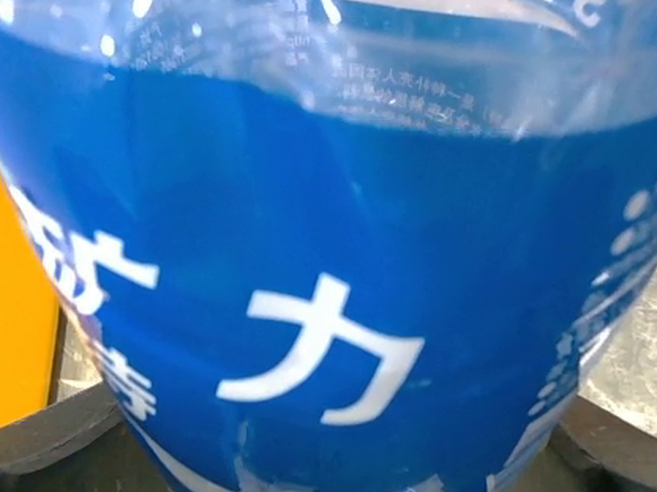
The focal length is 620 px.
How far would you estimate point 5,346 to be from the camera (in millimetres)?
361

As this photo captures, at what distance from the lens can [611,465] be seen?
71mm

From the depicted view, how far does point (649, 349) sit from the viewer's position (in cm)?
24.6

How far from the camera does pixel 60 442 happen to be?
0.08 meters

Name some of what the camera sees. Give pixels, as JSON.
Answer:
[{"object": "bottle", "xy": [345, 287]}]

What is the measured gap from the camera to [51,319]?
15.51 inches

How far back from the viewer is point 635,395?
0.24 m

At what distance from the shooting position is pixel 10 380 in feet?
1.19

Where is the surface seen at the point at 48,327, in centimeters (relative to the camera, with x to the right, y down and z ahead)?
(-17.3, 5.1, 39.2)

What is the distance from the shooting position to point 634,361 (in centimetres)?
24.7
